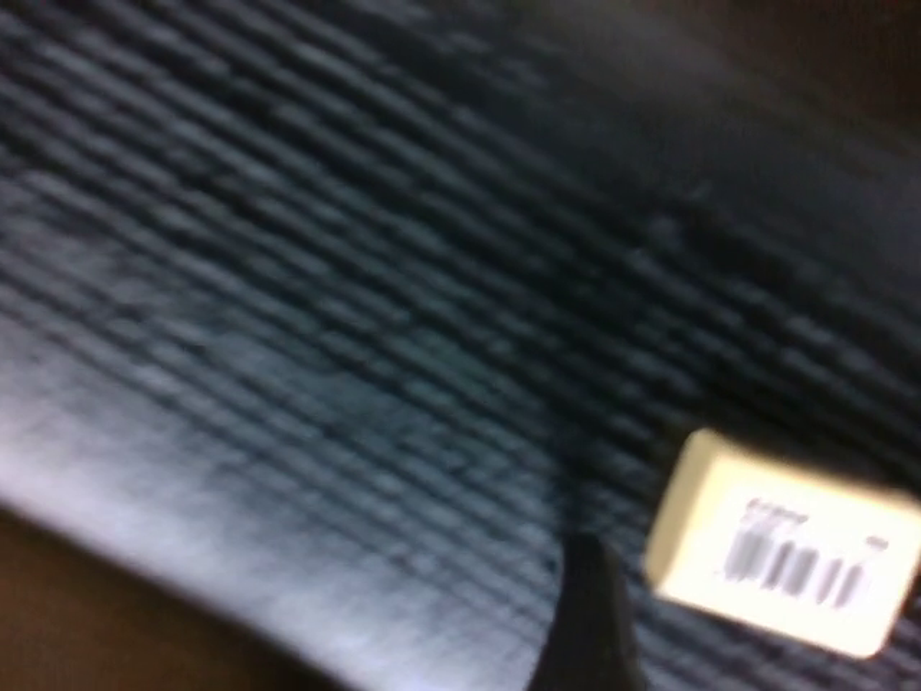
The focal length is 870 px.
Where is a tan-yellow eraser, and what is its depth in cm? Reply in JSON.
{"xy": [785, 547], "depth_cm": 12.7}
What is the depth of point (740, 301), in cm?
13.2
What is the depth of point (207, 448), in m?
0.14
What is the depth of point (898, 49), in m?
0.13
